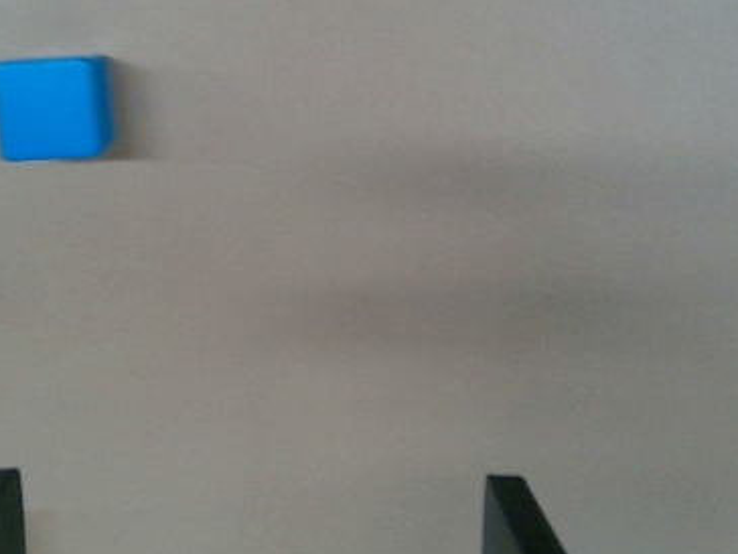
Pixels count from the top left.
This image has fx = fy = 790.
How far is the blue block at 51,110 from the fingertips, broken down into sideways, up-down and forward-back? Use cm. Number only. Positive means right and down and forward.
-11.8, -8.1, +24.1
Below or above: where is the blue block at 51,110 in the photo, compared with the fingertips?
above
